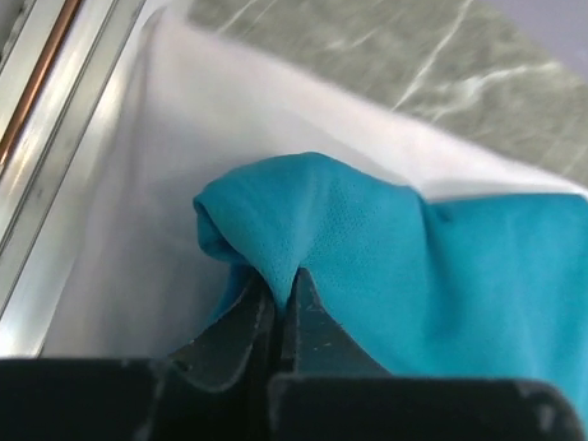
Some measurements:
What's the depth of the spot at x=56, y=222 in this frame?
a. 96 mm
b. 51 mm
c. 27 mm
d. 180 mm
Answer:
d
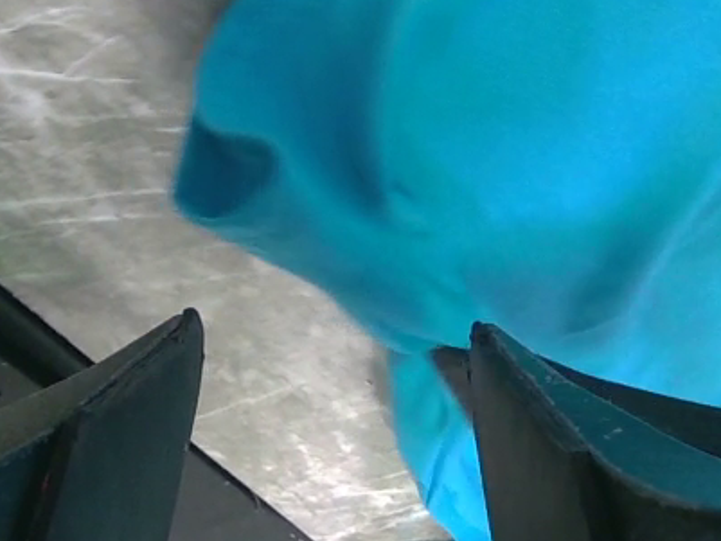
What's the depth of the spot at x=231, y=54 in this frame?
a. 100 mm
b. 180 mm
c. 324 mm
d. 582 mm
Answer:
b
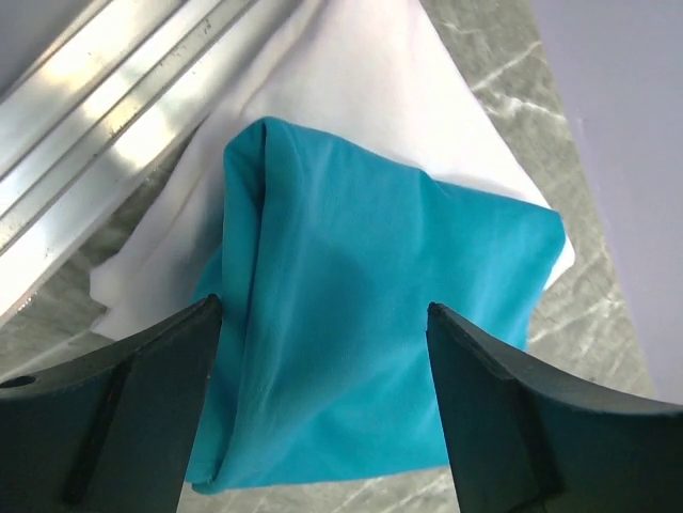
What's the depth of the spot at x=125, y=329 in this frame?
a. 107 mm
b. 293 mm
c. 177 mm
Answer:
c
